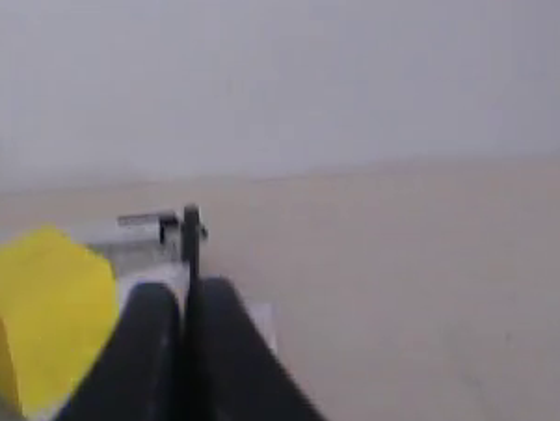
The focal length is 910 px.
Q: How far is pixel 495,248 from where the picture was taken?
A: The depth is 63.2cm.
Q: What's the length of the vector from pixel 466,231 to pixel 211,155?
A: Roughly 20.4cm.
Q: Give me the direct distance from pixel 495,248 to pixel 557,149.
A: Approximately 15.2cm.
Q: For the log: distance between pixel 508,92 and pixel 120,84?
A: Approximately 29.6cm.
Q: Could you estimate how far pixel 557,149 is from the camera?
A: Close to 74.3cm.
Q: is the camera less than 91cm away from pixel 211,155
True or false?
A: True
